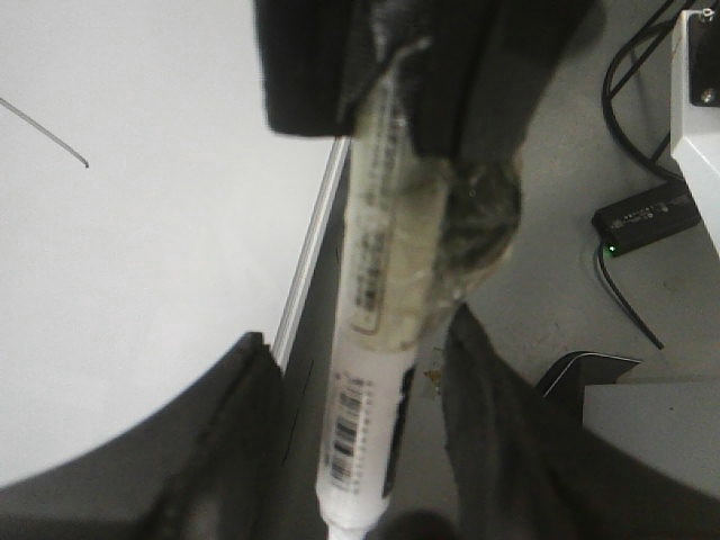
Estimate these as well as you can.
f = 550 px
Q1. How far away does point (273,366) sit from the point where this was shot? Use m. Roughly is fine. Tell me briefly.
A1. Looking through the camera, point (273,366) is about 0.11m away.

Q2. Is it the case that point (54,338) lies farther from the camera than point (610,99)? Answer yes or no.
A2. no

Q3. distance from camera to point (428,196)? Use m. Roughly is fine. Tell me briefly.
A3. From the viewpoint of this photo, point (428,196) is 0.07m away.

Q4. How far does the camera sit from point (180,507)? Use m. Roughly is fine. Tell me briefly.
A4. Relative to the camera, point (180,507) sits at a depth of 0.06m.

Q5. Are the camera and point (369,389) separated by more than 0.04m? Answer yes or no.
A5. yes

